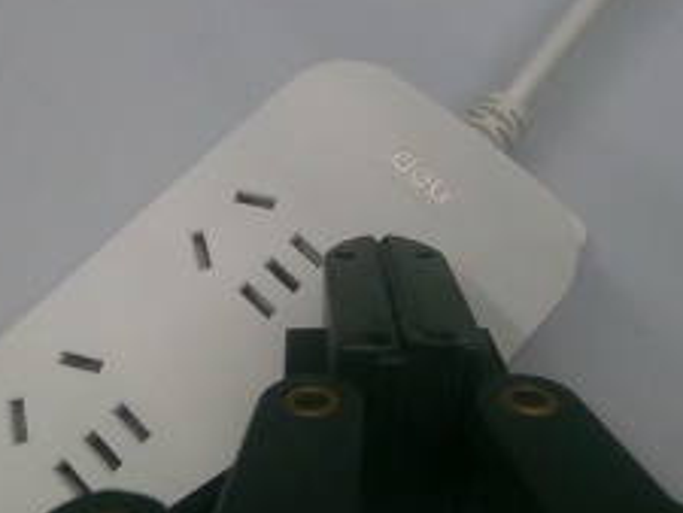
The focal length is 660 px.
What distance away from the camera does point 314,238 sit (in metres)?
0.119

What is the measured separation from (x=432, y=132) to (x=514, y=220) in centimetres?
2.3

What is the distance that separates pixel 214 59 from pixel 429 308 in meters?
0.114

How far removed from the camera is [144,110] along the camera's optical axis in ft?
0.536

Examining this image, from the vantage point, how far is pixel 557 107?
16.5 centimetres

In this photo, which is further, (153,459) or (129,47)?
(129,47)

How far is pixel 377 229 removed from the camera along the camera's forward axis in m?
0.120

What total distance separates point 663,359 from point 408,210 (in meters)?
0.068

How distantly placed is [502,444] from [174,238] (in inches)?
2.91

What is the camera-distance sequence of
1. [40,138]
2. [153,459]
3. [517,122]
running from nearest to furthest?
[153,459] < [517,122] < [40,138]

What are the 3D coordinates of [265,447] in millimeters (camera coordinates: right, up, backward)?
(-8, -19, -64)

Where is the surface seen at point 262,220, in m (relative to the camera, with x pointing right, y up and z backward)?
(-0.015, 0.007, -0.120)

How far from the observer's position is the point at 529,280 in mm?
116

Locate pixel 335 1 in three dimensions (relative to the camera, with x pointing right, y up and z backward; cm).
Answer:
(-0.2, 6.8, -17.6)

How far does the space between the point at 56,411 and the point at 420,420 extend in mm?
65

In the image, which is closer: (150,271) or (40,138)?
(150,271)

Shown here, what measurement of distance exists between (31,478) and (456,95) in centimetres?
12.6

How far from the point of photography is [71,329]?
0.369 feet

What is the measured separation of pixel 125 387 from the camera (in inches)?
4.30

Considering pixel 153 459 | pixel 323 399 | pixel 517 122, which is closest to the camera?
pixel 323 399

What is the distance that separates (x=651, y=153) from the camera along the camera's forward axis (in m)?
0.161

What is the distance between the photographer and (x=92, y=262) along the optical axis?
117mm

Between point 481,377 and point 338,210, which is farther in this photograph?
point 338,210
